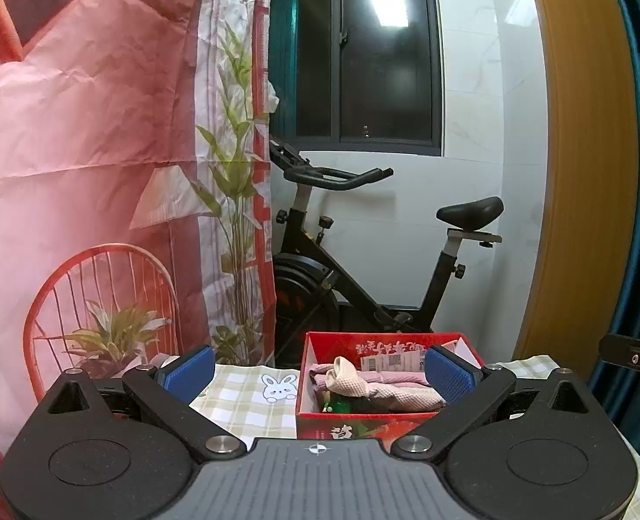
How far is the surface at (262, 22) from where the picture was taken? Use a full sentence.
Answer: Looking through the camera, the surface at (262, 22) is about 905mm away.
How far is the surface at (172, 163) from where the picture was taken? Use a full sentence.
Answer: Looking through the camera, the surface at (172, 163) is about 656mm away.
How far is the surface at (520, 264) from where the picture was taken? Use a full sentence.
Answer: Looking through the camera, the surface at (520, 264) is about 1005mm away.
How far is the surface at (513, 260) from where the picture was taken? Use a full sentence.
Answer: Looking through the camera, the surface at (513, 260) is about 1077mm away.
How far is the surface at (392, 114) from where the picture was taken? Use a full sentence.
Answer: Looking through the camera, the surface at (392, 114) is about 1431mm away.
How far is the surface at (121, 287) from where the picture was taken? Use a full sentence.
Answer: Looking through the camera, the surface at (121, 287) is about 552mm away.
